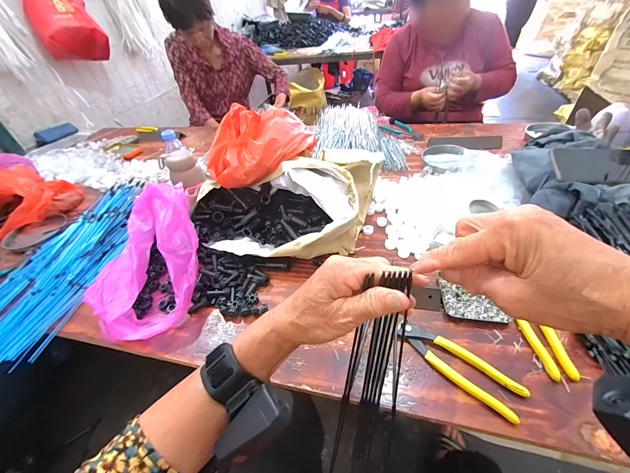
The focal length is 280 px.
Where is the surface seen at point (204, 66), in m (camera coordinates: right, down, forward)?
(-0.506, -0.779, 1.295)

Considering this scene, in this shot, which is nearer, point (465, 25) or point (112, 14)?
point (465, 25)

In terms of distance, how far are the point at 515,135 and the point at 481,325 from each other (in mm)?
674

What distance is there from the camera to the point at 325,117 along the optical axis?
1032 mm

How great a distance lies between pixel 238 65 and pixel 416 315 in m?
1.36

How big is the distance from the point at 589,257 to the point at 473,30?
115.8cm

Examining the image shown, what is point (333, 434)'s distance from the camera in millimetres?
876

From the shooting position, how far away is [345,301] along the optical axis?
245 mm

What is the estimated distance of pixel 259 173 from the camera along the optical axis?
0.57m

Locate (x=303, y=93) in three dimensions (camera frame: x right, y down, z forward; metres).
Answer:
(-0.074, -0.959, 1.901)

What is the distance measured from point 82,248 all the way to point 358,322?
2.110 feet

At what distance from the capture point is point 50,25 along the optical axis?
46.64 inches

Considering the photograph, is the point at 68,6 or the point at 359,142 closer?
the point at 359,142

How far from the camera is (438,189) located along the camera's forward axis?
0.65 m

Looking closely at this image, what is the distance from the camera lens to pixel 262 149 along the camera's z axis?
1.827 ft

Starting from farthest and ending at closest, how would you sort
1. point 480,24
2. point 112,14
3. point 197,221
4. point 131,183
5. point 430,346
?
point 112,14 > point 480,24 > point 131,183 > point 197,221 > point 430,346

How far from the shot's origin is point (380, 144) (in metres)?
0.86

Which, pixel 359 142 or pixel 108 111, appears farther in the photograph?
pixel 108 111

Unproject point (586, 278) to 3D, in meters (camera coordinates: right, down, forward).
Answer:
(0.148, 0.023, 0.154)

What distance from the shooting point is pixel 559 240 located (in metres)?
0.16

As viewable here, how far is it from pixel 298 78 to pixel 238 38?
912 mm

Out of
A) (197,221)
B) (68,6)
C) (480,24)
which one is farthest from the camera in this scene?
(68,6)

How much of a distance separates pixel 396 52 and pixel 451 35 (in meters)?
0.19
